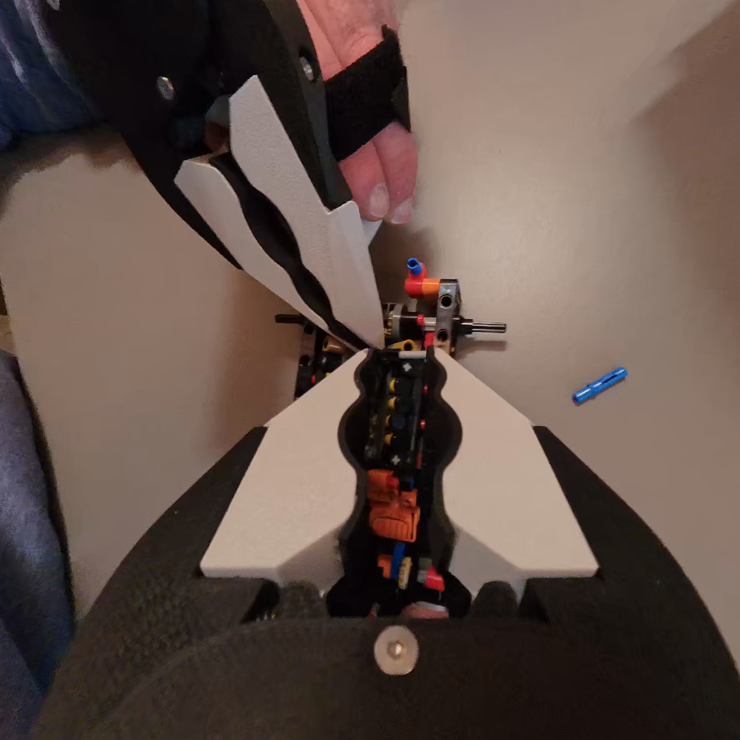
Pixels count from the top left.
Guess how far the loose blue pin at x=600, y=384 is from the lens. In inches, please.
6.3 in
Looking at this photo, would you say pixel x=572, y=300 is nearer to the camera than pixel x=453, y=169? (yes/no)
yes
Please report the distance between the lens and the model at x=443, y=308. In inches, please.
6.7 in
Need depth of pixel x=381, y=440 from the camera. In inches, please.
6.4 in
In this picture, how far from the camera is pixel x=123, y=266? In inches, please.
10.9 in
Is pixel x=385, y=181 further away from the camera than pixel x=473, y=270? (yes/no)
no
